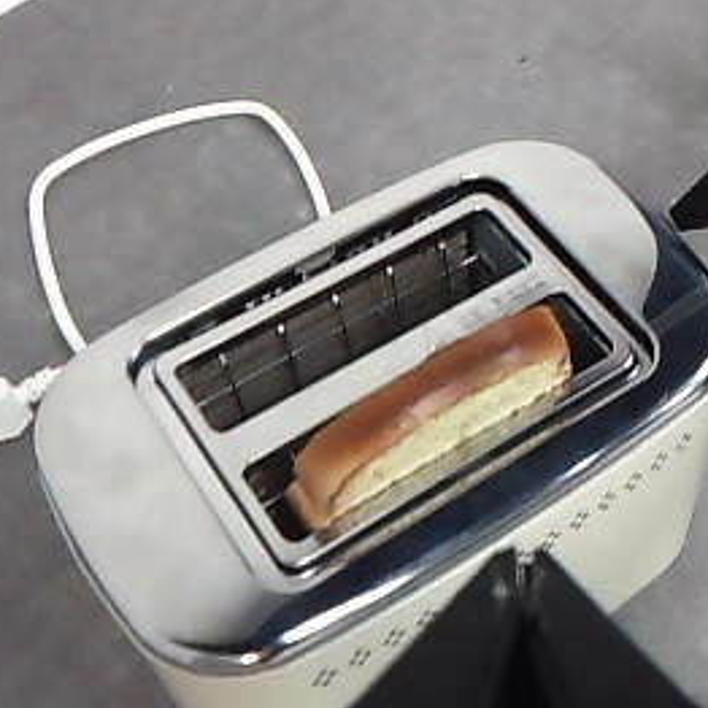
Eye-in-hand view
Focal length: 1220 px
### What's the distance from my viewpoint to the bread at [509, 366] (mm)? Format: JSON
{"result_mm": 410}

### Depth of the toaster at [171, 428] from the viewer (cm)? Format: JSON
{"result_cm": 43.4}

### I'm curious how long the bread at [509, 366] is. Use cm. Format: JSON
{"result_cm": 10.8}

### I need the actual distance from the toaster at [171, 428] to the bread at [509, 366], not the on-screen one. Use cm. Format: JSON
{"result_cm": 12.4}

